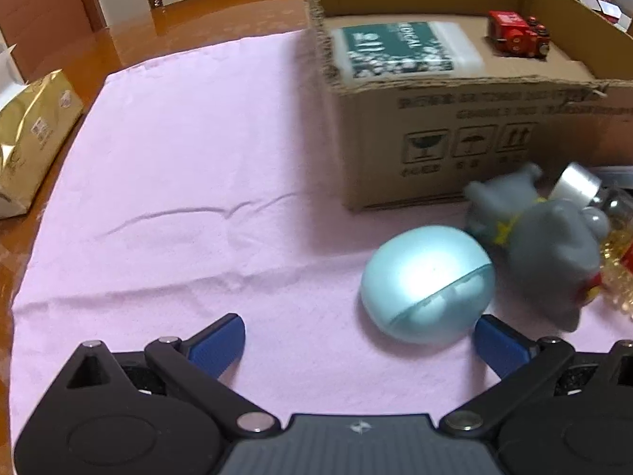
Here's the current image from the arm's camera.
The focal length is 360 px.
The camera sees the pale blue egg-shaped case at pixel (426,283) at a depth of 13.0 centimetres.
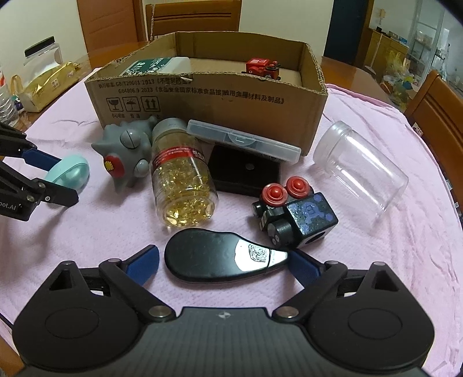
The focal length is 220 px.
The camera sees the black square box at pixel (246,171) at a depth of 18.8 centimetres.
